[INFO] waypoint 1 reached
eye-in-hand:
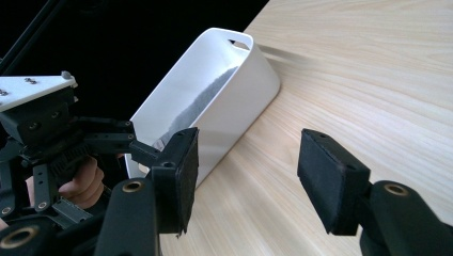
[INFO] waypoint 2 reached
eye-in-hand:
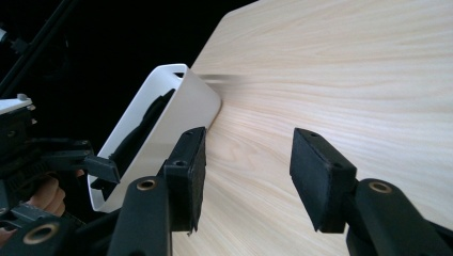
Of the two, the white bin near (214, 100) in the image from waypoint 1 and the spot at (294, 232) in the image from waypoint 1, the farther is the white bin near (214, 100) in the image from waypoint 1.
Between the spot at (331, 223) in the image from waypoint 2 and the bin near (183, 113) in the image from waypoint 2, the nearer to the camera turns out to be the spot at (331, 223) in the image from waypoint 2.
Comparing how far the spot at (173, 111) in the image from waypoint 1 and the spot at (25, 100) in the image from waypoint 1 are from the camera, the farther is the spot at (173, 111) in the image from waypoint 1.
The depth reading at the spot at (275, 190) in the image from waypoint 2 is 10.4 inches.
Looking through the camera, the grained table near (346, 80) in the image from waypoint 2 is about 10.6 inches away.
